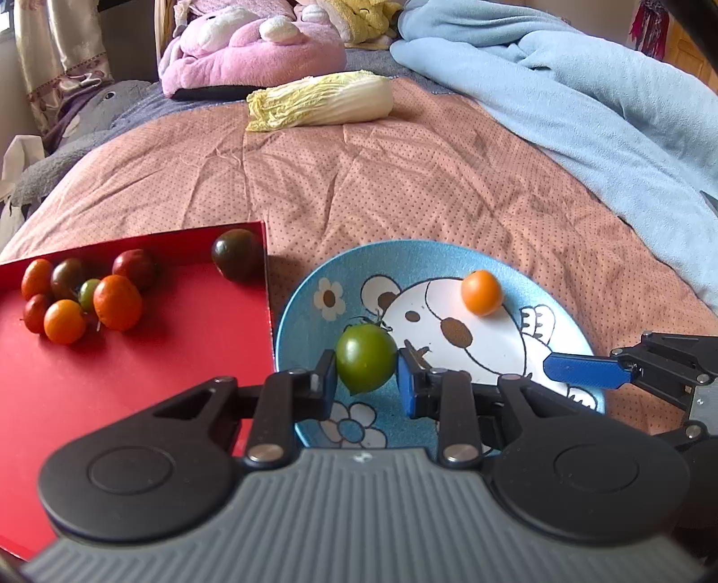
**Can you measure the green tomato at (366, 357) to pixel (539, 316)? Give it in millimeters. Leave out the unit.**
156

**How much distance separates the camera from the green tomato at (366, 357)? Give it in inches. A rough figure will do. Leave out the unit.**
5

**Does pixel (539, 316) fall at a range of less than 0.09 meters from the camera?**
No

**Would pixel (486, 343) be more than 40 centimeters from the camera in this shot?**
No

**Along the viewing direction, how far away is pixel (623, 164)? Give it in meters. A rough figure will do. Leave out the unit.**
0.32

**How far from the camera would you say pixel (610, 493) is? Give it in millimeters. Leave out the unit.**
38

